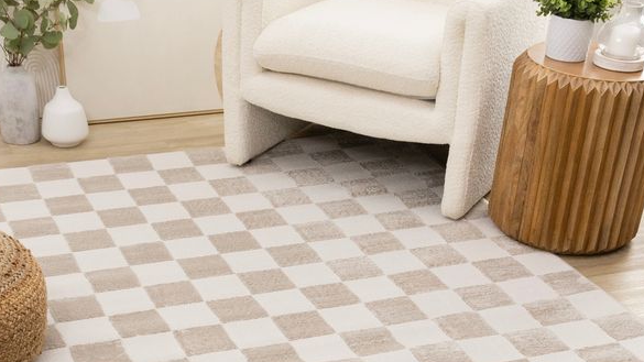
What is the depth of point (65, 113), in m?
3.59
